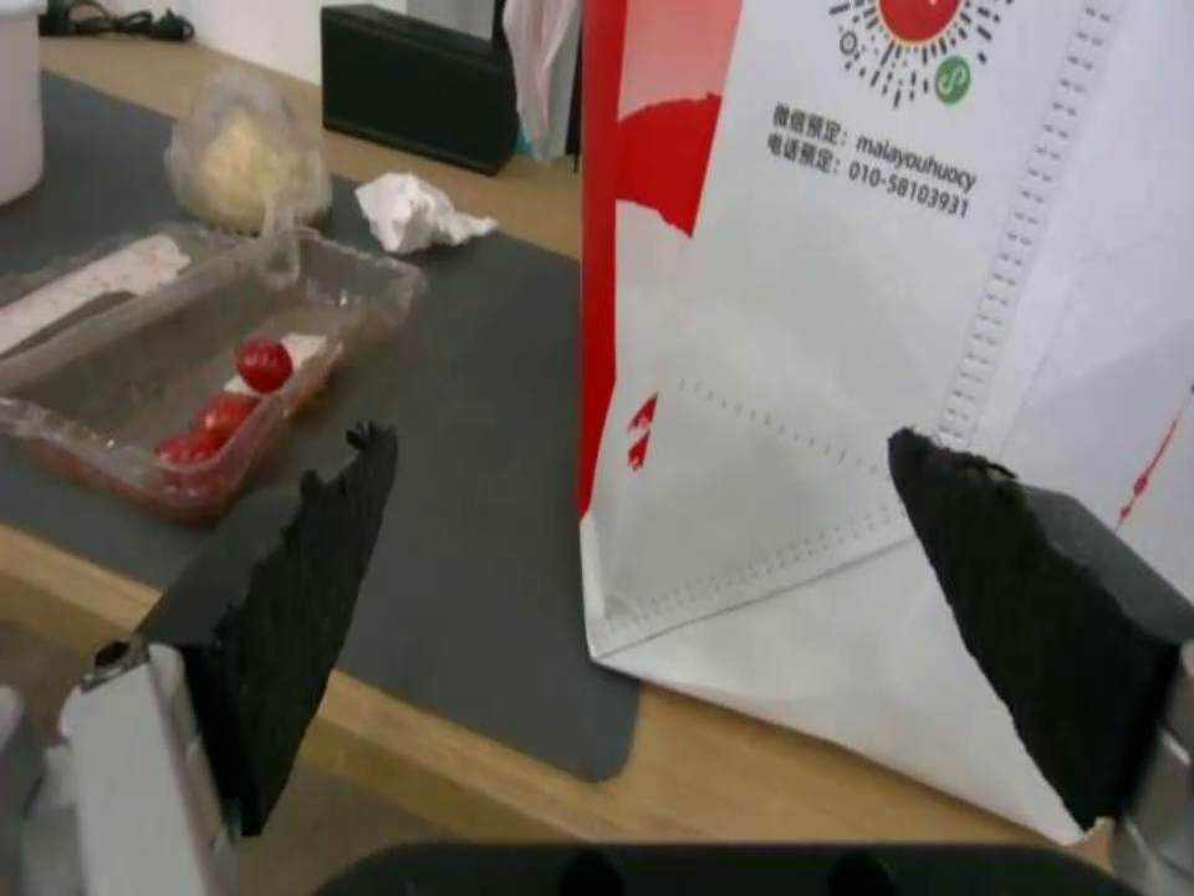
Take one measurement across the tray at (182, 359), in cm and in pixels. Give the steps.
Real size ≈ 18.3 cm
Edge pixels: (70, 477), (306, 230)
Apparent size = √((306 - 70)² + (477 - 230)²) = 342 px
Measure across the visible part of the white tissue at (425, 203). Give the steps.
Real size ≈ 4.9 cm
Edge pixels: (422, 179), (431, 243)
Apparent size = √((431 - 422)² + (243 - 179)²) = 65 px
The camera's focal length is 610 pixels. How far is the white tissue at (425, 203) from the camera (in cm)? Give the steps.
Depth = focal length × real size / apparent size = 610 × 4.9 / 65 = 46.0 cm
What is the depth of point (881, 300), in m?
0.17
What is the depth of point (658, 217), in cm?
19.2
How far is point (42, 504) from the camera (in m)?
0.24
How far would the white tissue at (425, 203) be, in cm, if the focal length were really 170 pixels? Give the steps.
Depth = focal length × real size / apparent size = 170 × 4.9 / 65 = 12.8 cm
